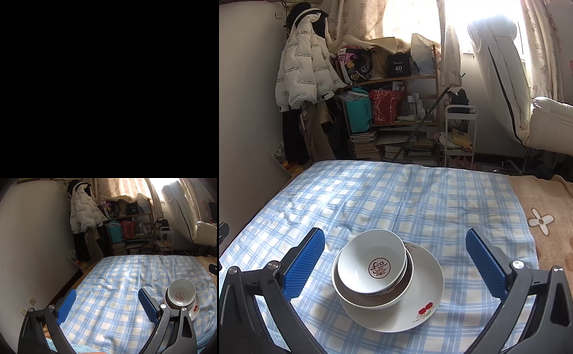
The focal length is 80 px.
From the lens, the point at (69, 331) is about 238 mm away.
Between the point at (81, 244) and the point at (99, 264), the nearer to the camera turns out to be the point at (99, 264).
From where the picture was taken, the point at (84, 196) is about 759 mm away.
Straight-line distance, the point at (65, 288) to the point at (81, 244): 705 mm.
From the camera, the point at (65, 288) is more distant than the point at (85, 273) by 428 mm.
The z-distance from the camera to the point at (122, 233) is 1118 mm.
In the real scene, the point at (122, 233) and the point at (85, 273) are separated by 781 mm, point to point.
